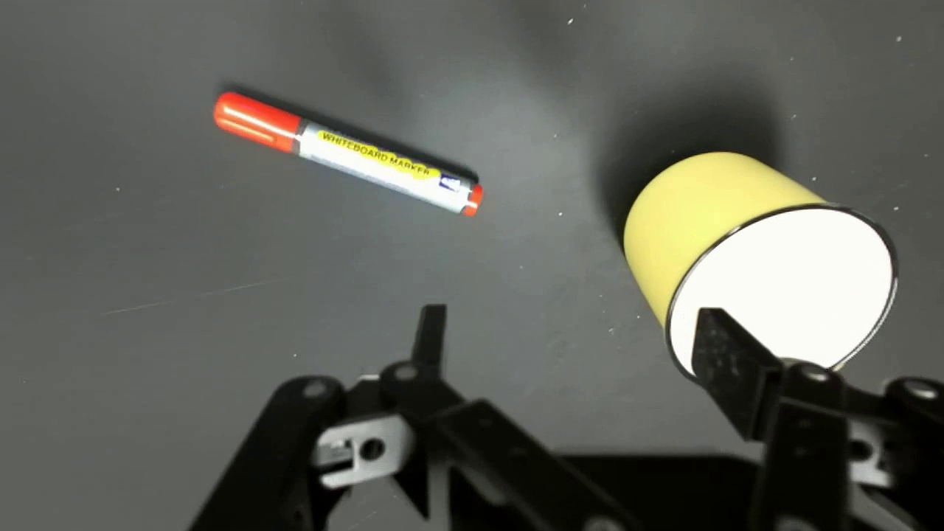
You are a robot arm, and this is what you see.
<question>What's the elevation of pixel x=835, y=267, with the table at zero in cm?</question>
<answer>8.5 cm</answer>
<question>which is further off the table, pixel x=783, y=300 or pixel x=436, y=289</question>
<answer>pixel x=783, y=300</answer>
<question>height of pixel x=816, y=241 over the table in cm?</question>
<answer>8.5 cm</answer>
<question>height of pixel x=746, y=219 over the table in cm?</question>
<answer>8.4 cm</answer>
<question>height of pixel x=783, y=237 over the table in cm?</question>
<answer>8.5 cm</answer>
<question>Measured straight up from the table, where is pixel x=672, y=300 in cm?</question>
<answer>8.6 cm</answer>
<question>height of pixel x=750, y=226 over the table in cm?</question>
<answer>8.5 cm</answer>
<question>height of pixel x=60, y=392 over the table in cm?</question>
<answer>0.0 cm</answer>
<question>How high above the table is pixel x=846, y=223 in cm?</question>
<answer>8.6 cm</answer>
